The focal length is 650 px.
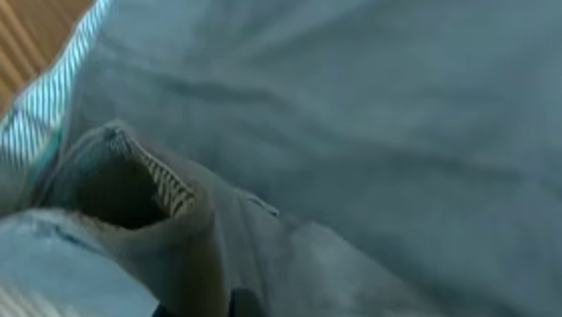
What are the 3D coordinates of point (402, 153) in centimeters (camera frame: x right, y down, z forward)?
(6.2, -0.3, 34.8)

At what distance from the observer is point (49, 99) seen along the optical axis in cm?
24.7

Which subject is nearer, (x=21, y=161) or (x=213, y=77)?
(x=21, y=161)

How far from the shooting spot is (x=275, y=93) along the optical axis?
29.4 cm

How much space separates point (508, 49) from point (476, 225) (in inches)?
4.35

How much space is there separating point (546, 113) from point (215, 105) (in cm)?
20.9

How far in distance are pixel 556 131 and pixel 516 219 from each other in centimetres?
6.0

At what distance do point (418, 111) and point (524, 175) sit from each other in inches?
4.09

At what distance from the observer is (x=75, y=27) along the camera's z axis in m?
0.24

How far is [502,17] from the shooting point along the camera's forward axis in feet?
1.11

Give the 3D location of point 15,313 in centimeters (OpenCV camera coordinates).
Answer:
(-12.1, 7.1, 29.4)

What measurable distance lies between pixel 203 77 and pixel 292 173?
0.07 m

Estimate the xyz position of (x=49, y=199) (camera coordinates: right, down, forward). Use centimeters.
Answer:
(-9.6, 1.7, 26.5)

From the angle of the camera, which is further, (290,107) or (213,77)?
(290,107)

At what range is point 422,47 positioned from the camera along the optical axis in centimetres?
32.2

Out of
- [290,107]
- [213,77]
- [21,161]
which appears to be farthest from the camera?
[290,107]

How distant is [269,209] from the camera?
1.059 feet

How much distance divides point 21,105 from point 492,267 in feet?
1.01

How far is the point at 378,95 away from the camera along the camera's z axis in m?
0.32

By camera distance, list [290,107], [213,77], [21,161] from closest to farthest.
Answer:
[21,161], [213,77], [290,107]

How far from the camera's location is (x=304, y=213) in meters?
0.34

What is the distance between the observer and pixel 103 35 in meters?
0.24
